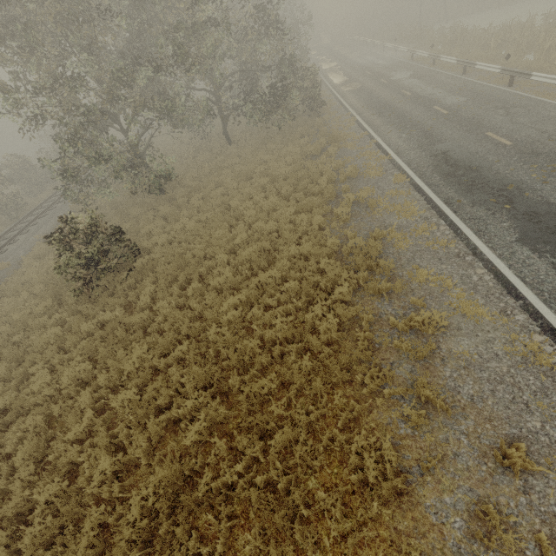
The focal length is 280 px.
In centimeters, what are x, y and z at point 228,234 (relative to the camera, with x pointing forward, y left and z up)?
(1141, 201, 180)

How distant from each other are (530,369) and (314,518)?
475cm

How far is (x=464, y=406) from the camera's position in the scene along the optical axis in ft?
16.7

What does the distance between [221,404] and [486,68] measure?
22.8 meters

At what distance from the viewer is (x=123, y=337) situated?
28.0 feet

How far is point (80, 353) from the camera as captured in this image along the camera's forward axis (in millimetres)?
8508

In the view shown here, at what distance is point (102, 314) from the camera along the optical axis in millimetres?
10250

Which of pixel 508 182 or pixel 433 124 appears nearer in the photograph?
pixel 508 182

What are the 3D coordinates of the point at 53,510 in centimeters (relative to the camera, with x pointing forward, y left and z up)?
(564, 455, -471)

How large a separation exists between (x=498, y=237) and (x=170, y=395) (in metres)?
9.48

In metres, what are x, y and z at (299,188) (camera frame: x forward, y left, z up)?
(12.78, -0.98, 4.09)

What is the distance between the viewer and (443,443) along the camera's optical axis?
4680mm

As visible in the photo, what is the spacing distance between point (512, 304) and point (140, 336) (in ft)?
31.8

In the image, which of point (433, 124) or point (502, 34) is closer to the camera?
point (433, 124)

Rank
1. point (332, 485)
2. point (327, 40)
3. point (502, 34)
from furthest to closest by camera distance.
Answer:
point (327, 40), point (502, 34), point (332, 485)

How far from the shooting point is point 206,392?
6883mm

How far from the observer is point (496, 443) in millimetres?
4578

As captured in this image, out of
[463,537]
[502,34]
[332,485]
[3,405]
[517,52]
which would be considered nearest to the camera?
[463,537]

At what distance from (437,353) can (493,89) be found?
1728cm

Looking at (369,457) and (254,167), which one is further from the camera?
(254,167)

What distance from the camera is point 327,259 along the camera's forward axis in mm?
8633

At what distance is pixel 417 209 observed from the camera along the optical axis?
9.62m
